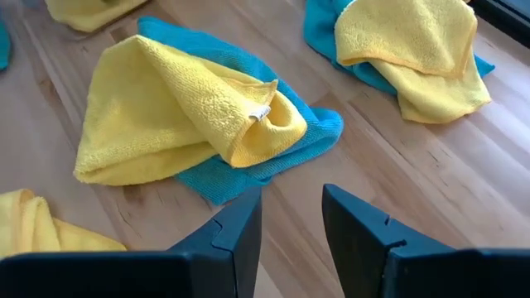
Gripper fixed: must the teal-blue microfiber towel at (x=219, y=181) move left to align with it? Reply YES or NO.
NO
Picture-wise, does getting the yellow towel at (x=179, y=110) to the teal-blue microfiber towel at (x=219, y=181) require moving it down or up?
down
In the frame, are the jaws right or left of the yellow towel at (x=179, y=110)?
right
